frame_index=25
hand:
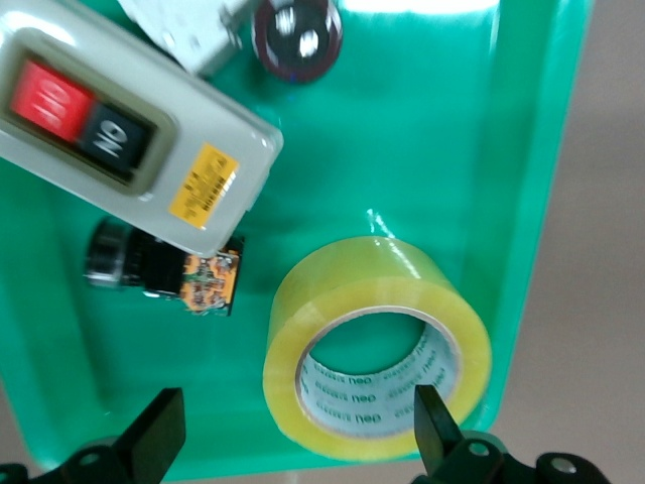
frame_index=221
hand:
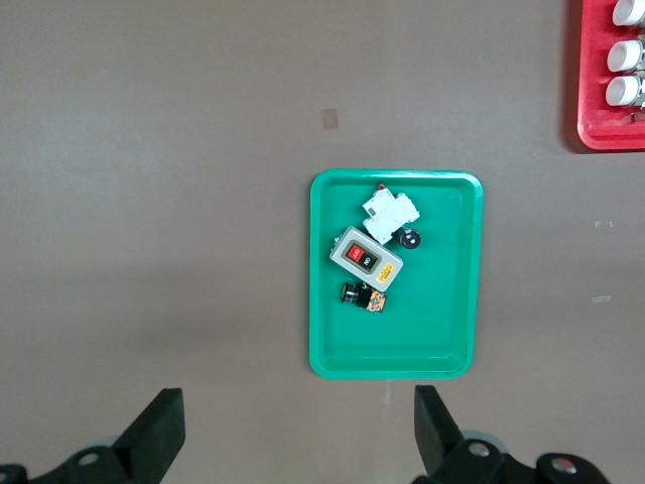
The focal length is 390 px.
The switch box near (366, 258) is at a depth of 0.57 meters.
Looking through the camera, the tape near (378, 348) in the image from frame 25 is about 0.24 meters away.
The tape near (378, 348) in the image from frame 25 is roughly 0.11 meters across.
